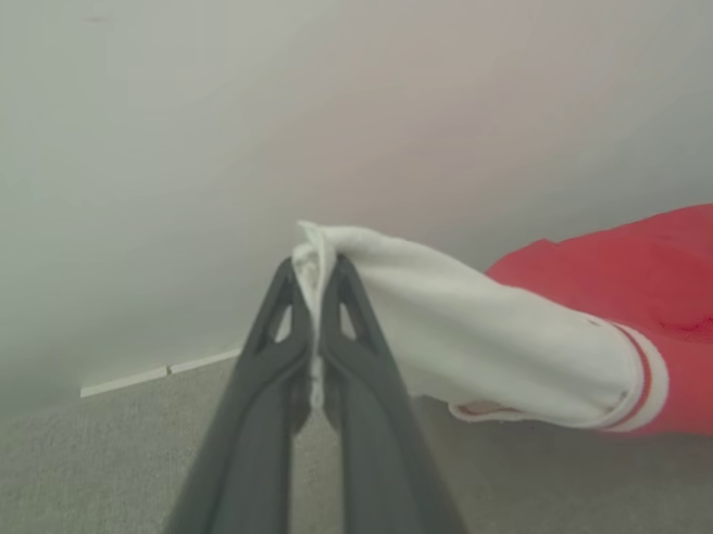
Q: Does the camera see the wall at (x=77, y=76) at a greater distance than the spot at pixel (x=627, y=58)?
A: No
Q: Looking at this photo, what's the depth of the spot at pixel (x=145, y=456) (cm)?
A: Approximately 29.4 cm.
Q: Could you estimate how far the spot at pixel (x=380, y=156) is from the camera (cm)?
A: Around 43.5 cm.
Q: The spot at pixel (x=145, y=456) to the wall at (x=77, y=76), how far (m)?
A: Around 0.250 m.
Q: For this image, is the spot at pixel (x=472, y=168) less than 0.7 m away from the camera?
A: Yes
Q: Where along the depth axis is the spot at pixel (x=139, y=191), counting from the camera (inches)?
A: The camera is 16.2 in from the spot at pixel (x=139, y=191).
